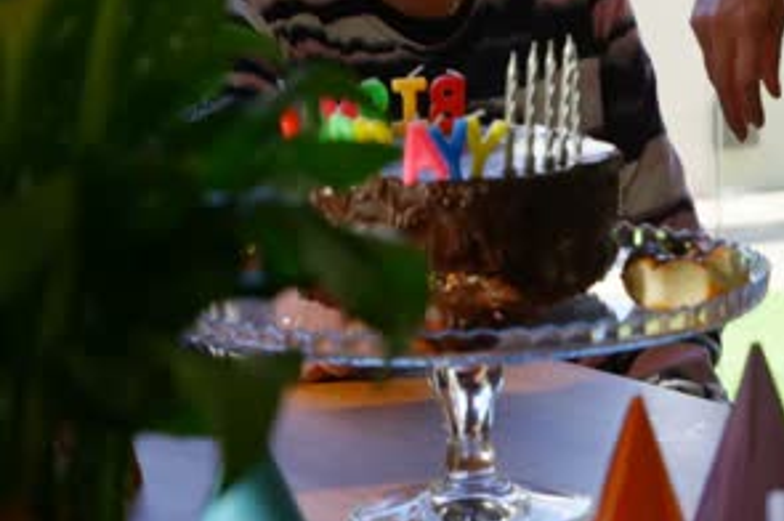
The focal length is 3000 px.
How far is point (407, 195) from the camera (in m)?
1.715
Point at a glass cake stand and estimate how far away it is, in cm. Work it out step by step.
Location: (477, 392)
Edge pixels: (195, 344), (764, 296)
Span in pixels = sqrt((764 - 195)^2 + (344 - 296)^2) = 571 px
Real span ≈ 31.5 cm
Depth = focal length * real span / span in pixels = 3000 * 31.5 / 571 = 165.5 cm
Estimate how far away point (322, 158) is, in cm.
118.7
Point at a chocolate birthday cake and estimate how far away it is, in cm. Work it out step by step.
Location: (487, 190)
Edge pixels: (283, 123), (615, 248)
Span in pixels = sqrt((615 - 283)^2 + (248 - 123)^2) = 355 px
Real span ≈ 20.7 cm
Depth = focal length * real span / span in pixels = 3000 * 20.7 / 355 = 174.9 cm
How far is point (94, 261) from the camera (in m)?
1.121
